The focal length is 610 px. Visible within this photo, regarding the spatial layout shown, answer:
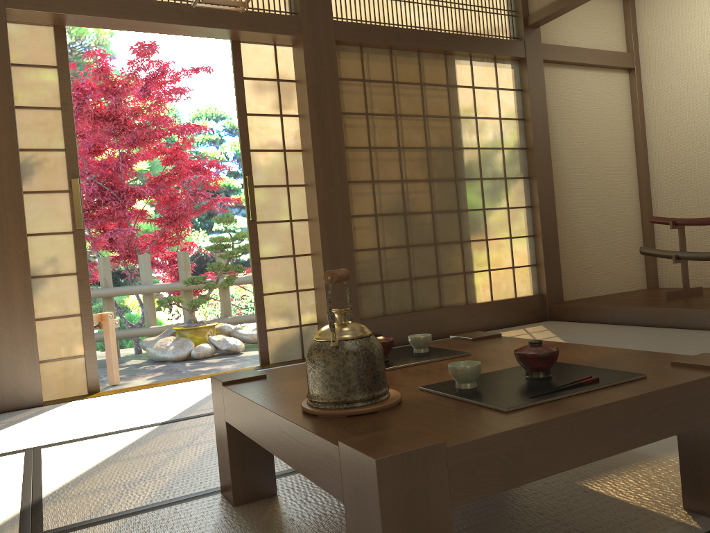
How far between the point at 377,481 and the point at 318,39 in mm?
3882

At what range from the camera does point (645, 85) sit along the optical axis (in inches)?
229

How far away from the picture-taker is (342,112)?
4.46m

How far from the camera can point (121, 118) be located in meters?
6.15

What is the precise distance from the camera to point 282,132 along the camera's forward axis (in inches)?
172

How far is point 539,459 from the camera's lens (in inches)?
42.4

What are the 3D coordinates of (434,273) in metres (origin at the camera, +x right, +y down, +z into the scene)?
(0.62, 0.05, 4.79)

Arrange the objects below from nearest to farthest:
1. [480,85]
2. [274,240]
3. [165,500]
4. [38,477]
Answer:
[165,500], [38,477], [274,240], [480,85]

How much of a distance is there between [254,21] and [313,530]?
348 cm

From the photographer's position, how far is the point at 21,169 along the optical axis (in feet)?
11.8

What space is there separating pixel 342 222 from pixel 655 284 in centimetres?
334

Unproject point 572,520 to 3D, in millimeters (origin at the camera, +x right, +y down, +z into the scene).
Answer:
(508, 594, 1437)

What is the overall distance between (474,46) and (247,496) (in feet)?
13.8

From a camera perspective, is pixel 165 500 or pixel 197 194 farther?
pixel 197 194

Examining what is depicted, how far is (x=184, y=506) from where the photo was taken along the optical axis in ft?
5.73

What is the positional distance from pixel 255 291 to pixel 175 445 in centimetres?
191

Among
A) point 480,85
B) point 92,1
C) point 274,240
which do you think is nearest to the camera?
point 92,1

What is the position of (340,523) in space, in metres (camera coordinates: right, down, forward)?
(-0.04, 0.64, 1.54)

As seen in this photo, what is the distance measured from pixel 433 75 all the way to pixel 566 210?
1715 millimetres

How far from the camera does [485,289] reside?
5015mm

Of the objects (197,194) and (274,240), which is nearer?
(274,240)

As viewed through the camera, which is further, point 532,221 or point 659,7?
point 659,7

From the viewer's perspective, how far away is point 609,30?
576 centimetres
